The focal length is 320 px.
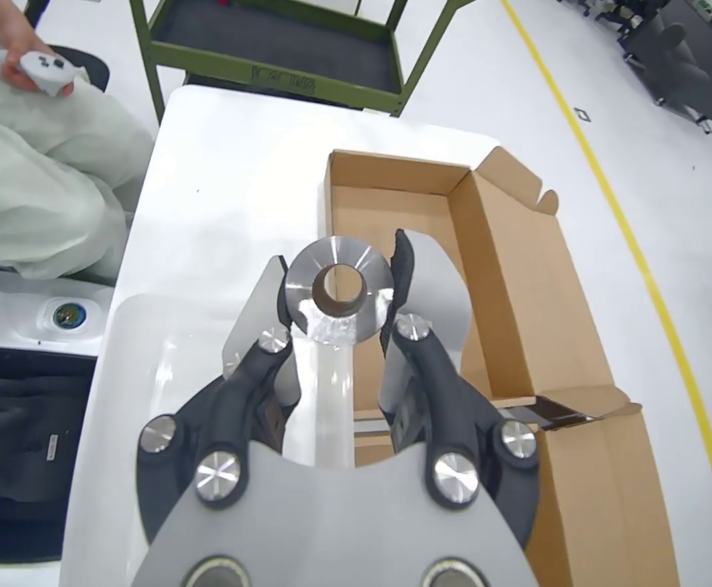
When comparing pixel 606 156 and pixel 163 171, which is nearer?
pixel 163 171

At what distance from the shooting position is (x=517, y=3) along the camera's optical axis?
2267 mm

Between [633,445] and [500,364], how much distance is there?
0.261 metres

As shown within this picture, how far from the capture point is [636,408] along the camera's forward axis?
0.445 m

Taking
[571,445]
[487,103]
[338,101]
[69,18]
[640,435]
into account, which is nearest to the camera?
[571,445]

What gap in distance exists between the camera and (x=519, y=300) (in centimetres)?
40.2

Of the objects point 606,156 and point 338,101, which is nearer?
point 338,101

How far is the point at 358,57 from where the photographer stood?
867mm

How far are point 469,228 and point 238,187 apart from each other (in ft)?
1.098

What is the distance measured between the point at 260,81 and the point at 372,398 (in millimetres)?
777

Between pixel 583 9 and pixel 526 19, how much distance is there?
1.319 m

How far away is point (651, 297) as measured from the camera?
1461 millimetres

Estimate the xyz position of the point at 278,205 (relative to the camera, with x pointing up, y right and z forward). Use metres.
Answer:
(0.123, -0.110, 0.431)

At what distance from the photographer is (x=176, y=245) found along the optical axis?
37.8 cm

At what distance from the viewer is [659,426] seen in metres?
1.220

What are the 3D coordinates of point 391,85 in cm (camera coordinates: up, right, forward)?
(60.4, 10.0, 86.0)

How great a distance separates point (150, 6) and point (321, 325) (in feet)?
6.363

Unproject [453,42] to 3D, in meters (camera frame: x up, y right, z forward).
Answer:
(1.516, 0.587, 1.737)

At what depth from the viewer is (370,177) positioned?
452 mm

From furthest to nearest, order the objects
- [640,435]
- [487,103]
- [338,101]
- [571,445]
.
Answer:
[487,103] > [338,101] > [640,435] > [571,445]

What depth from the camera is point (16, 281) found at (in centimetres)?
51.6

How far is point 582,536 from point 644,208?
211.0 centimetres

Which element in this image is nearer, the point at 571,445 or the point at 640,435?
the point at 571,445
